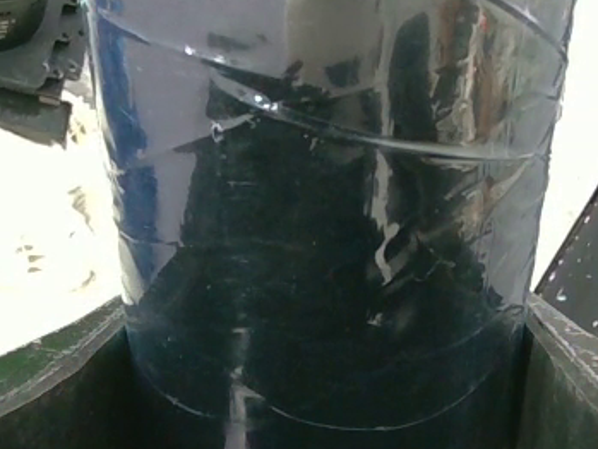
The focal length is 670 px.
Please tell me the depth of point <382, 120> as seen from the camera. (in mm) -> 77 millimetres from the camera.
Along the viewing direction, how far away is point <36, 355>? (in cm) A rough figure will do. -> 10 centimetres or so.
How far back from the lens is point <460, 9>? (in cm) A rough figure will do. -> About 7 centimetres.
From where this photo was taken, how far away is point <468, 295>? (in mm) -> I'd estimate 91 millimetres.
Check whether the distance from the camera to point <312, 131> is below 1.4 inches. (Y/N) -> N
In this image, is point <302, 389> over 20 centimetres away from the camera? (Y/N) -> N
